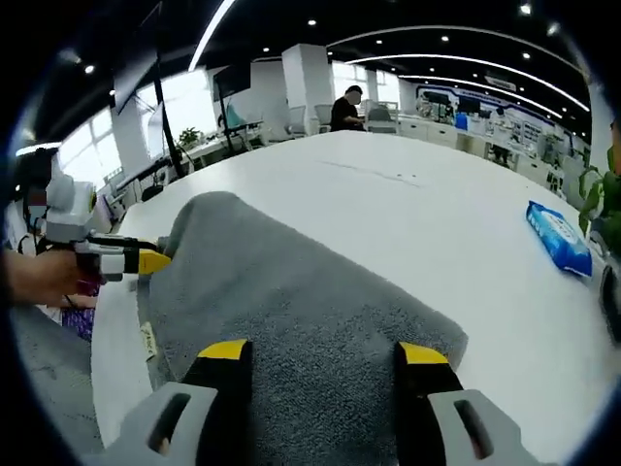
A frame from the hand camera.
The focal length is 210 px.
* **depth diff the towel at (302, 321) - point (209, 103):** -2499 mm.
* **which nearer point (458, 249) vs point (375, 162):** Point (458, 249).
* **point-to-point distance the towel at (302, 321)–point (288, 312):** 11 mm.
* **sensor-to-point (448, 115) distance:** 3550 mm.
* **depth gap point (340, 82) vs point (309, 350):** 3747 mm.
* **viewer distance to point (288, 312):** 121 mm.
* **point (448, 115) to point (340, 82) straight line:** 2853 mm.
